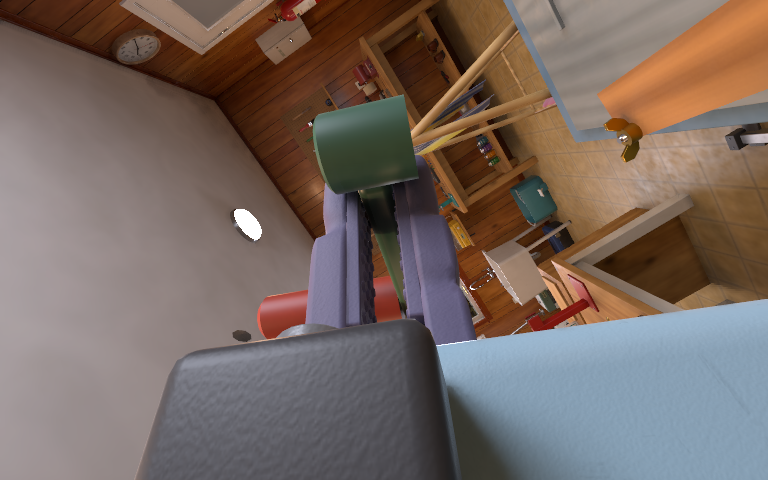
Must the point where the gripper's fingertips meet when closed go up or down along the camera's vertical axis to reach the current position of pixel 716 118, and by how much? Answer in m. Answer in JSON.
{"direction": "up", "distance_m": 0.158}

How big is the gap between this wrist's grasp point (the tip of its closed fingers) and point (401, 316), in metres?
0.065

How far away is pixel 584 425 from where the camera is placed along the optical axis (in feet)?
0.150

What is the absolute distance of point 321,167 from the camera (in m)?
0.088

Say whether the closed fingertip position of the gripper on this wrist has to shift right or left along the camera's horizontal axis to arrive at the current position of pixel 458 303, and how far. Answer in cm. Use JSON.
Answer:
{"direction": "right", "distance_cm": 2.2}

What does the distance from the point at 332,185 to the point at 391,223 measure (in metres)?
0.026

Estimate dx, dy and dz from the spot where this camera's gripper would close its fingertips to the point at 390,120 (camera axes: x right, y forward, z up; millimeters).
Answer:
(8, -34, 10)

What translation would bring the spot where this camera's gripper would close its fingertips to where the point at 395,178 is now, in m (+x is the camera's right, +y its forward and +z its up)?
(0.009, -0.026, -0.003)

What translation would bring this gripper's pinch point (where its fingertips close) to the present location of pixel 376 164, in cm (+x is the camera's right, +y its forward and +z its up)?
(0.4, -3.1, 0.0)

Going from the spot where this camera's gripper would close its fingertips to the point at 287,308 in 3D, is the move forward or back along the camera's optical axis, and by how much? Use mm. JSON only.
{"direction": "forward", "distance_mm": 41}

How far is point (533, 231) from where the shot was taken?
419.7cm

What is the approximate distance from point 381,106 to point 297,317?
0.105 m

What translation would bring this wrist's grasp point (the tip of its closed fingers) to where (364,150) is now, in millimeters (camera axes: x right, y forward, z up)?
(1, -32, 3)

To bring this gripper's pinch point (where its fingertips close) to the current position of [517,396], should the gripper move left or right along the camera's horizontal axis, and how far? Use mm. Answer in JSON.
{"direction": "right", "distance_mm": 25}

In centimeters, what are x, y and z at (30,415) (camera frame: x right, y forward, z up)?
(-94.9, 93.6, -47.1)

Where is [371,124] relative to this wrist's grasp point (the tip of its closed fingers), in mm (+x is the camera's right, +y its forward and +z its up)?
(3, -33, 9)

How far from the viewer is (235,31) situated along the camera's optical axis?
9.647ft

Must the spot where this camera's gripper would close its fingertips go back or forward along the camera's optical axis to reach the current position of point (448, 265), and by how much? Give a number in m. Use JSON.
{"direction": "back", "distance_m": 0.036}

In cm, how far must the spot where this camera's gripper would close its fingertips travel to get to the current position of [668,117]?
29.9
